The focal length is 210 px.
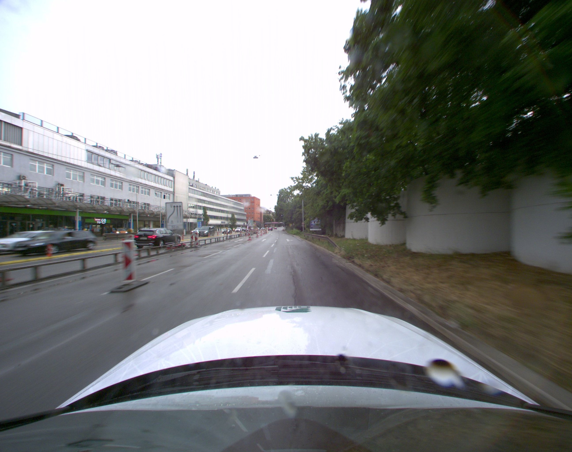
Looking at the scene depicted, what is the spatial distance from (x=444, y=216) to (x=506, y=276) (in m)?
3.56

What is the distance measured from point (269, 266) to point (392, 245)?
6.99 metres

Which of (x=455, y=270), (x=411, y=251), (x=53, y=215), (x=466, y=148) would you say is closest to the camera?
(x=466, y=148)

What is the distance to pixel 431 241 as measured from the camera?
7853 mm

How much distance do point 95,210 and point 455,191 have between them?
4824 centimetres

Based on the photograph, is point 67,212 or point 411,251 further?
point 67,212

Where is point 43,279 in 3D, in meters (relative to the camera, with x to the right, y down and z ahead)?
(-7.68, 1.69, 6.66)

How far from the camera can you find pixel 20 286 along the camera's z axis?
5910 mm

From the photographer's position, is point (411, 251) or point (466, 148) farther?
point (411, 251)

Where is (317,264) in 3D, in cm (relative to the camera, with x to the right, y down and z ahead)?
(112, 157, 864)

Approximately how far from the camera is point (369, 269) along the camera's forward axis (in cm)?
691

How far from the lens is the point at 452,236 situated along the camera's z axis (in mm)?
7241

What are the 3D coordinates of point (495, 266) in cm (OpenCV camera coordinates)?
(472, 94, 491)

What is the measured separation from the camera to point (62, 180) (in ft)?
117

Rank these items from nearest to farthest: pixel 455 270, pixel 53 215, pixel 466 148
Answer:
pixel 466 148 < pixel 455 270 < pixel 53 215

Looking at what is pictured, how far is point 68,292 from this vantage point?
208 inches

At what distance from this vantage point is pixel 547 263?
4.29m

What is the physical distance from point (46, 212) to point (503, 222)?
169 feet

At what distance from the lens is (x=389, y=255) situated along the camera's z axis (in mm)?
9207

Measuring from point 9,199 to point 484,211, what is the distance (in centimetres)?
4099

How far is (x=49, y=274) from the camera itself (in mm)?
7030

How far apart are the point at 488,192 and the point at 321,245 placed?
10166 millimetres
